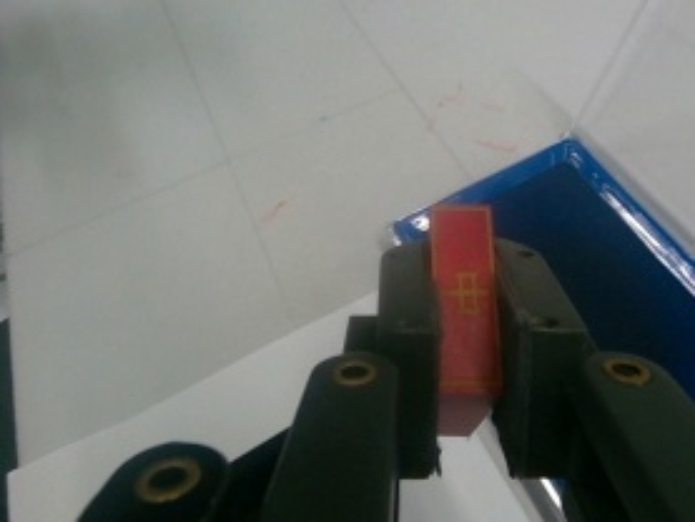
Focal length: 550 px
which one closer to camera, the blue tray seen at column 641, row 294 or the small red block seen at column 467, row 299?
the small red block
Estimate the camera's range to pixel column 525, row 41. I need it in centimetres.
27.0 centimetres
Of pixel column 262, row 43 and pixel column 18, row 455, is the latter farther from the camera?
no
